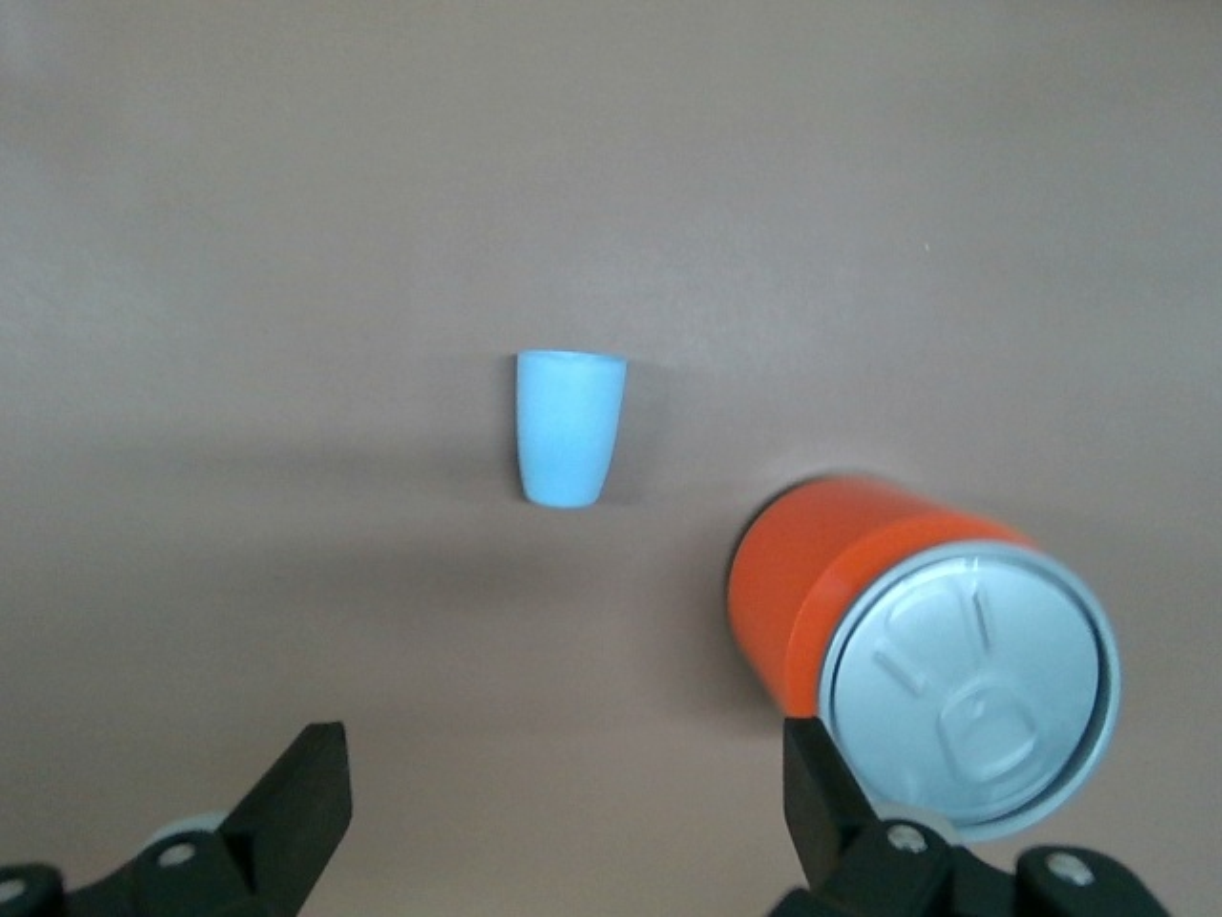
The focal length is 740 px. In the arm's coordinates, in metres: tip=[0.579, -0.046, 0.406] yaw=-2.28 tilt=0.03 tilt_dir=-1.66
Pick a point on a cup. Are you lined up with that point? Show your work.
Cup: pixel (568, 428)
Spot straight below the gripper: (584, 494)
Error right in the picture ≈ -0.010 m
Error up in the picture ≈ 0.047 m
Picture right, in the arm's axes = (cos(yaw), sin(yaw)) = (cos(-2.28), sin(-2.28)) = (-0.651, -0.759)
Picture up, in the arm's axes = (-sin(yaw), cos(yaw)) = (0.759, -0.651)
Move = error right × picture right + error up × picture up = -0.010 × (-0.651, -0.759) + 0.047 × (0.759, -0.651) = (0.042, -0.023) m
Goal = tip + move = (0.579, -0.046) + (0.042, -0.023) = (0.621, -0.069) m
Length of the move = √(0.042² + (-0.023)²) = 0.048 m
Lined up (within 0.02 m)? 0.048 ≥ 0.02, so no
